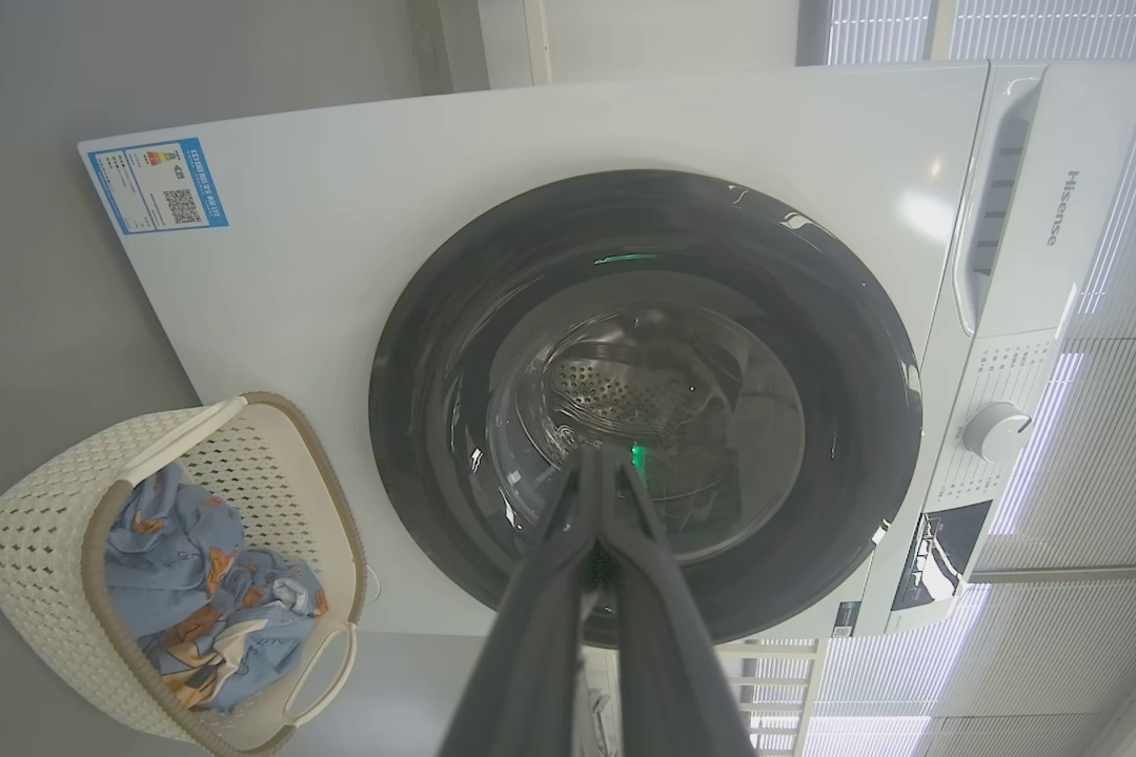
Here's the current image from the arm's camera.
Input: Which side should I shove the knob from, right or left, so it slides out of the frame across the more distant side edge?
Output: right
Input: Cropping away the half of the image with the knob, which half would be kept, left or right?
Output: left
